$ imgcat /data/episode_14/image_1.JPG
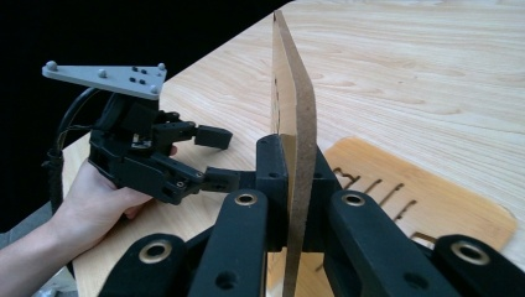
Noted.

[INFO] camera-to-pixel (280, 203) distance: 8.3 cm
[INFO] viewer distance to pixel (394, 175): 21.7 cm
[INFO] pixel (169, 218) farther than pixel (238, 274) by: 22.1 cm
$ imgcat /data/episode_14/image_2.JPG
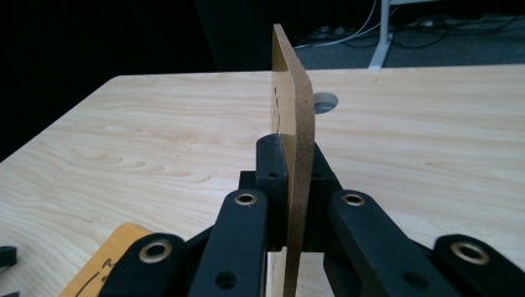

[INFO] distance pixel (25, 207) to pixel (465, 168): 54.0 cm
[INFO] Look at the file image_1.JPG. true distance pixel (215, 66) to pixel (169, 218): 32.7 cm
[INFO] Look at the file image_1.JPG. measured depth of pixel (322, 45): 42.8 cm
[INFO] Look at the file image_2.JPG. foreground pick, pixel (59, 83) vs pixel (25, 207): pixel (25, 207)
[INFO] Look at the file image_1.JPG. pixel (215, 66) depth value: 50.7 cm
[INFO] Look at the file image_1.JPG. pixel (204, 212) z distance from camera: 26.2 cm
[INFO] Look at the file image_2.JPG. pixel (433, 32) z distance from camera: 154.5 cm
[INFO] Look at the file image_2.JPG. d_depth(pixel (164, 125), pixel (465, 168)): 19.5 cm
